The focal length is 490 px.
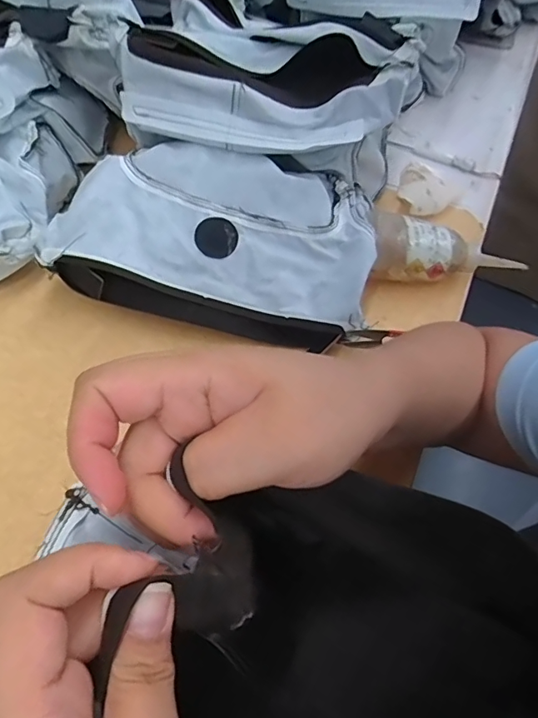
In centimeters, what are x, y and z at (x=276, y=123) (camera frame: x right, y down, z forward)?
(0.7, -22.5, 46.4)

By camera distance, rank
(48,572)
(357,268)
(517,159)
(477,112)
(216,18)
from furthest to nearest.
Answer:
(517,159), (477,112), (216,18), (357,268), (48,572)

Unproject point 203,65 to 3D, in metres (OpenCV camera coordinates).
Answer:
(-0.064, -0.288, 0.477)

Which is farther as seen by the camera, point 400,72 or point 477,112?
point 477,112

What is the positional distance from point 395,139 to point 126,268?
42.7cm

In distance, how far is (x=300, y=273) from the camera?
0.443 m

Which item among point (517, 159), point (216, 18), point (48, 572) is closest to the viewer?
point (48, 572)

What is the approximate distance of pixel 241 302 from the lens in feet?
1.443

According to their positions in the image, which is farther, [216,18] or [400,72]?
[216,18]

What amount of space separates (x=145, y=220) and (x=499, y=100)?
57.9 centimetres

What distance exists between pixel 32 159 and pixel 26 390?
9.77 inches

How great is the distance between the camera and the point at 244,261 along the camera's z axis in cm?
44.2

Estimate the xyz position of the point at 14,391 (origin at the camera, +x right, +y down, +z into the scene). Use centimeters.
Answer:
(-21.9, 2.8, 41.8)

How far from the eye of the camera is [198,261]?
437 millimetres

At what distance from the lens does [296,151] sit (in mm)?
467

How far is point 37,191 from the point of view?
1.505ft

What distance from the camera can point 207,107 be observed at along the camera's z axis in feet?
1.508

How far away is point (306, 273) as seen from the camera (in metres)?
0.443

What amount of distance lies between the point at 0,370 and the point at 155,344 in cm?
13.5

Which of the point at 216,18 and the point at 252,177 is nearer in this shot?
the point at 252,177

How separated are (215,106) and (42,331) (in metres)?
0.266

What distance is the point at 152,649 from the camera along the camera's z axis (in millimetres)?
148

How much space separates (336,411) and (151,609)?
8.7 centimetres
